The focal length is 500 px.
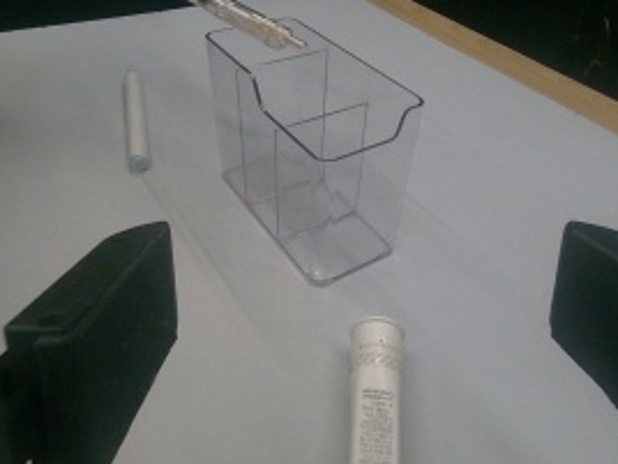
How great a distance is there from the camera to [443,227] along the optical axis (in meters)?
0.326

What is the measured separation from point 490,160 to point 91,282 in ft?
1.194

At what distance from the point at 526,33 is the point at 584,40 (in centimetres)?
24.3

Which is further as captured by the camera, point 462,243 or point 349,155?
point 462,243

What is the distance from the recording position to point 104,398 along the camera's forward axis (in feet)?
0.220

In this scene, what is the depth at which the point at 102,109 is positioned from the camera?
16.50 inches

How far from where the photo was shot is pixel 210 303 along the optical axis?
10.75 inches

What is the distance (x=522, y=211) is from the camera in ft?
1.122

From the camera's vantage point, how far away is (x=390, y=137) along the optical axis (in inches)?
10.41

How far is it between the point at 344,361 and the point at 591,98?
1.380ft

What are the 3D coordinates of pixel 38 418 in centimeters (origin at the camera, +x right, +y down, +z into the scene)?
(-3.2, 2.2, 6.1)

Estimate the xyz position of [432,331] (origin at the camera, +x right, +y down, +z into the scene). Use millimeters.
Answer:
(65, 52, 265)

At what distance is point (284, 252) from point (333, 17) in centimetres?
40.3

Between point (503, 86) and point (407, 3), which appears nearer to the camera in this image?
point (503, 86)

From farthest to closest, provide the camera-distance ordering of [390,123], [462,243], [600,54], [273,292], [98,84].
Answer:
[600,54], [98,84], [462,243], [273,292], [390,123]

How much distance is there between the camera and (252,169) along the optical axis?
29.7cm

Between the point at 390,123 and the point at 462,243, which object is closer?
the point at 390,123

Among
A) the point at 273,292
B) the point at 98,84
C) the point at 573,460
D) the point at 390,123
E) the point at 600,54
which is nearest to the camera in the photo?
the point at 573,460

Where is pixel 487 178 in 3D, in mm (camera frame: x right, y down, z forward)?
(132, -39, 367)

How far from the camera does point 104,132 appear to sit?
392 millimetres

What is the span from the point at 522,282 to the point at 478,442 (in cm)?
10.7

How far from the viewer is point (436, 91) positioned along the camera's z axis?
1.529ft

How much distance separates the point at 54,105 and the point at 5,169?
92mm
